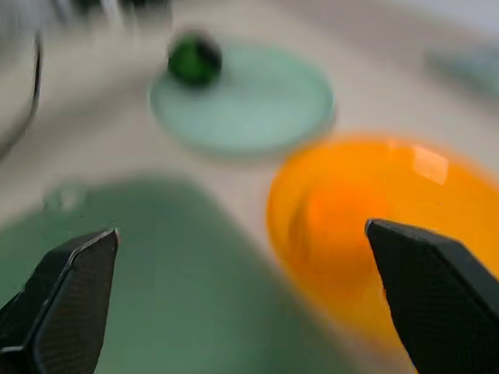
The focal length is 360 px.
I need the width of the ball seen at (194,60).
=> 2.4 in
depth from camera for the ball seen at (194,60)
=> 15.8 in
